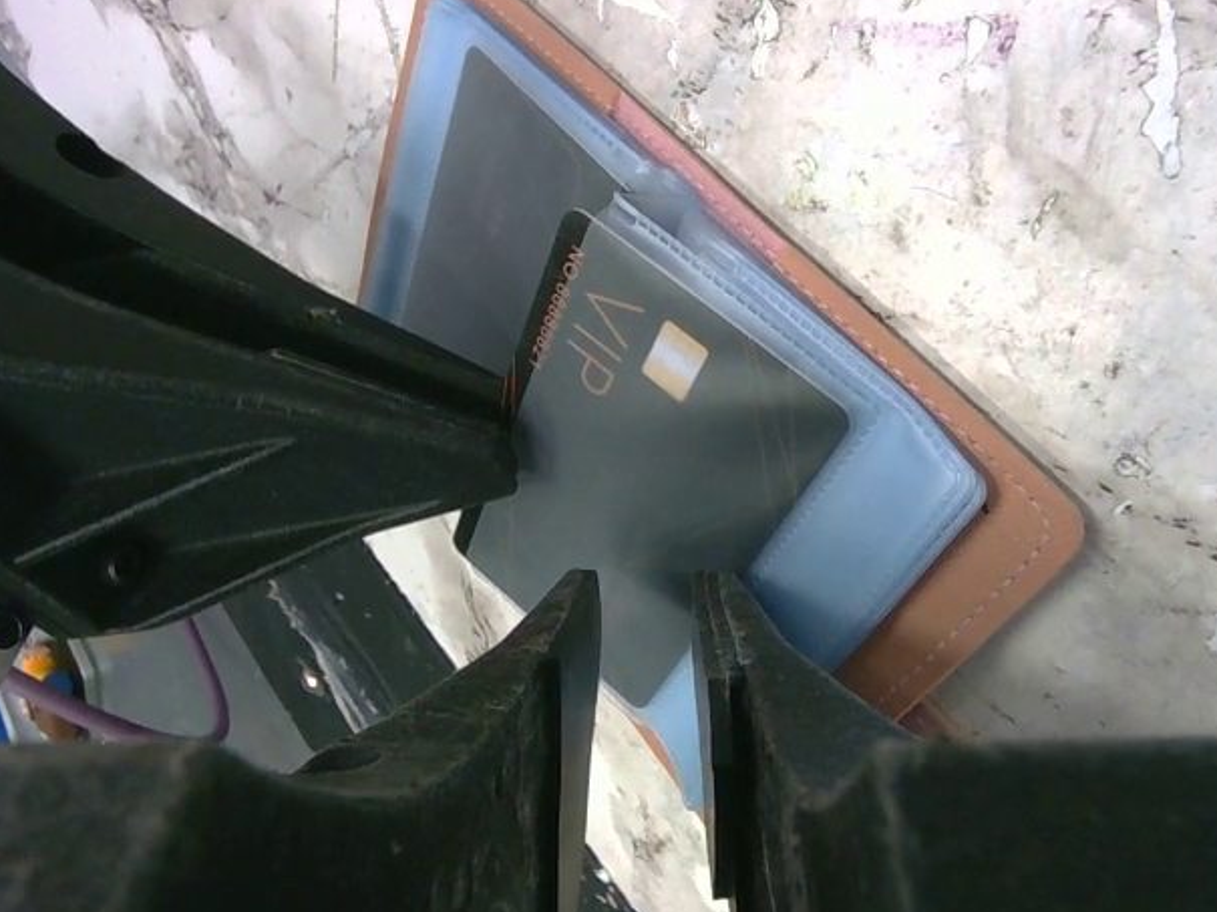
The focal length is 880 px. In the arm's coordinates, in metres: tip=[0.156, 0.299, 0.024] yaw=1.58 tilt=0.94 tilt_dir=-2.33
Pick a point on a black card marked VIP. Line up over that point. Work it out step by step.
Black card marked VIP: at (676, 435)
Going straight down, the gripper lands at: (671, 578)
Gap right in the picture ≈ 0.003 m
Gap up in the picture ≈ 0.027 m
Picture right, in the arm's axes = (cos(yaw), sin(yaw)) = (cos(1.58), sin(1.58)) = (-0.009, 1.000)
Picture up, in the arm's axes = (-sin(yaw), cos(yaw)) = (-1.000, -0.009)
Move = gap right × picture right + gap up × picture up = 0.003 × (-0.009, 1.000) + 0.027 × (-1.000, -0.009) = (-0.027, 0.003) m
Target = tip + move = (0.156, 0.299) + (-0.027, 0.003) = (0.129, 0.302) m
Distance to move = √((-0.027)² + 0.003²) = 0.027 m
Lined up before the move (within 0.02 m)? 0.027 ≥ 0.02, so no
